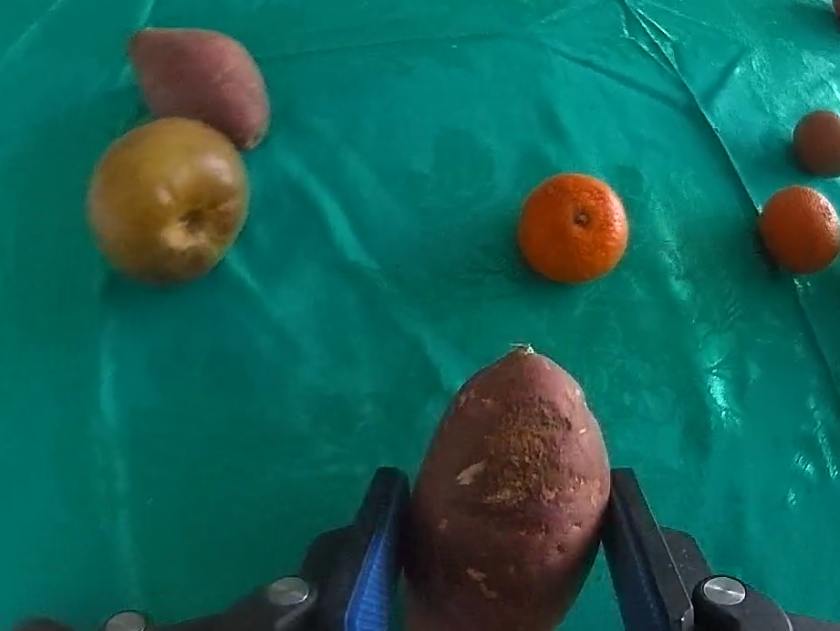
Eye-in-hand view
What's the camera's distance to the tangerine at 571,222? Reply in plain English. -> The tangerine at 571,222 sits 15.5 cm from the camera.
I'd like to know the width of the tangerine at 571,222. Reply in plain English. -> A gripper closing on the tangerine at 571,222 needs an opening of about 3.2 cm.
